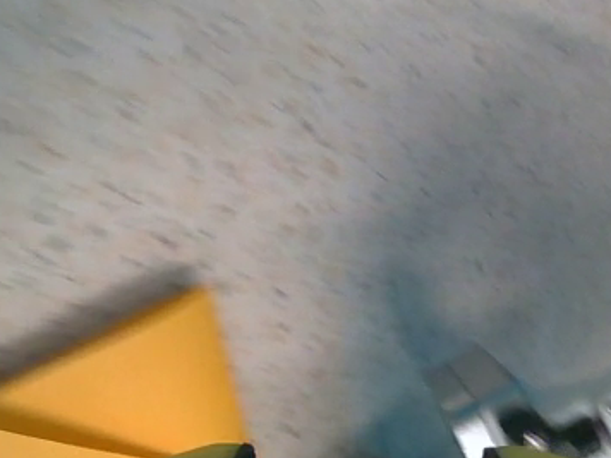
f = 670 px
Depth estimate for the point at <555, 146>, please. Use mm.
322 millimeters
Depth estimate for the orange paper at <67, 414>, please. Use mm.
162 millimeters
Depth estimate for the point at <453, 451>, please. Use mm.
277 millimeters
